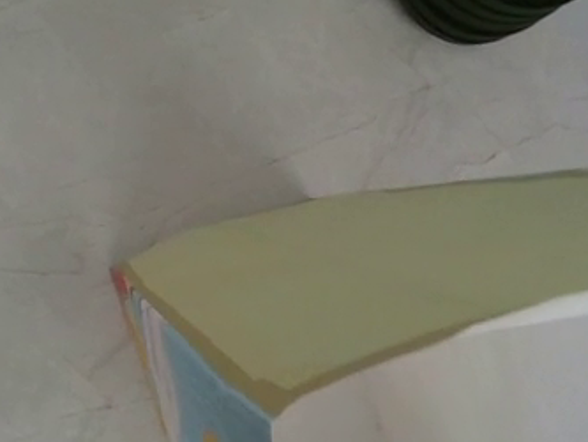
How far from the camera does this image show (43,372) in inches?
12.56

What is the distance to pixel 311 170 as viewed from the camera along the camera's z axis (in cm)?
36.7

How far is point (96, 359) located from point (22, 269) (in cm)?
5.6

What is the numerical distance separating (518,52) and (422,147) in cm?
8.1

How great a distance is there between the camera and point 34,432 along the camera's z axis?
0.317 metres

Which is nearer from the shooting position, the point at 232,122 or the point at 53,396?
the point at 53,396

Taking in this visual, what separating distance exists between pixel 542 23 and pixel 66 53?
10.51 inches

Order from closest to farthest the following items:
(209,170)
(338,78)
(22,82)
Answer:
(22,82)
(209,170)
(338,78)

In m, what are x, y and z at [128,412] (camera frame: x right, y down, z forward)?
(-0.081, 0.094, 0.332)

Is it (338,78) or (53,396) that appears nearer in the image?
(53,396)

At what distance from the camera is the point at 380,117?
379 mm

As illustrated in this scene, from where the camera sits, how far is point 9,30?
0.316 meters

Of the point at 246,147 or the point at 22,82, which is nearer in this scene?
the point at 22,82

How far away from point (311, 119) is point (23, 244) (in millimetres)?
159

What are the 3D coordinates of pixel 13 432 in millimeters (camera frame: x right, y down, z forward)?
(-133, 100, 314)

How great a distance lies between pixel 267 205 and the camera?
14.17 inches

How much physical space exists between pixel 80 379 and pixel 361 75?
21.3cm

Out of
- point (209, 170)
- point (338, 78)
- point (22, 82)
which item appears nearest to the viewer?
point (22, 82)

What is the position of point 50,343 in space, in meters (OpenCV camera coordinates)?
(-0.117, 0.059, 0.320)

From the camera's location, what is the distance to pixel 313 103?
36.7 cm

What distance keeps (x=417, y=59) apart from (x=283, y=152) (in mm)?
93

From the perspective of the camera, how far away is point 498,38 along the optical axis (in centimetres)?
36.9

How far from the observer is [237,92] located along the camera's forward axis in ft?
1.159
